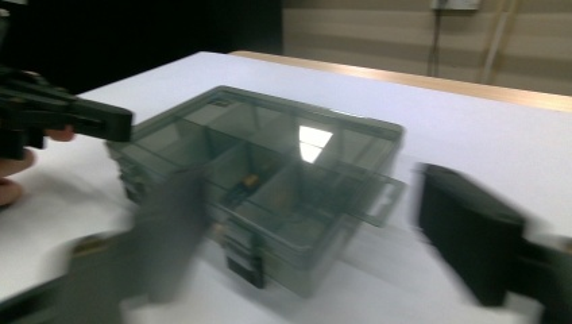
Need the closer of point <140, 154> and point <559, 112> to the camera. Point <140, 154>.
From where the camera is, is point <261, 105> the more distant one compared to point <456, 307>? Yep.
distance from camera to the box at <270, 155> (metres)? 0.213m.
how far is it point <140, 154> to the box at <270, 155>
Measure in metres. 0.100m.
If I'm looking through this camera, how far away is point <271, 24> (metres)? 1.250m.
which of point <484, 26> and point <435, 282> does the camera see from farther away Point <484, 26>.
